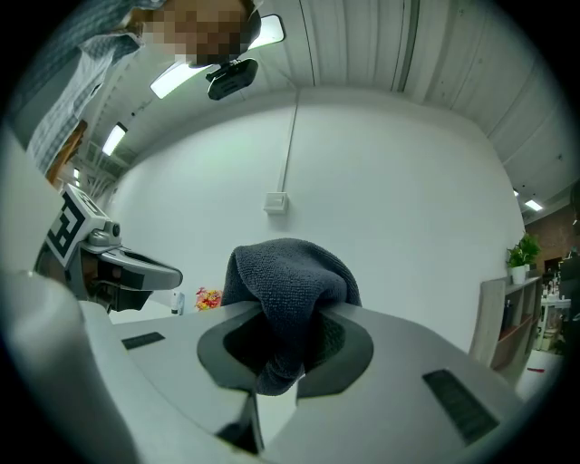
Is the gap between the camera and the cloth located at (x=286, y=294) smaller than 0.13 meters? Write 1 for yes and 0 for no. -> 1
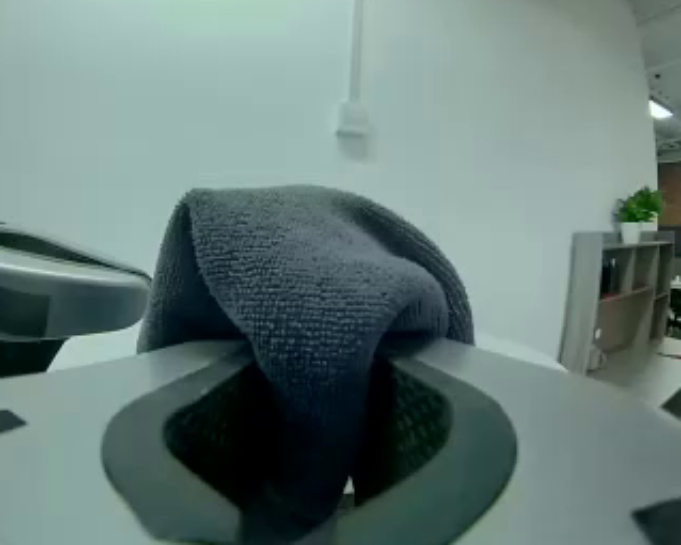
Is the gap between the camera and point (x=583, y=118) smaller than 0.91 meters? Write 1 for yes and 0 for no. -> 0
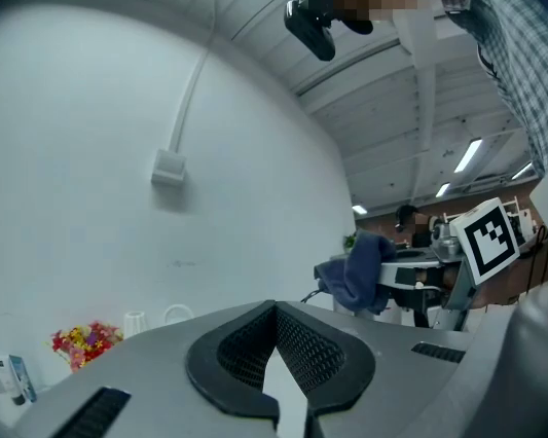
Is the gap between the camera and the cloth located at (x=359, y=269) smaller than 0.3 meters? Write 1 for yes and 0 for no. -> 1
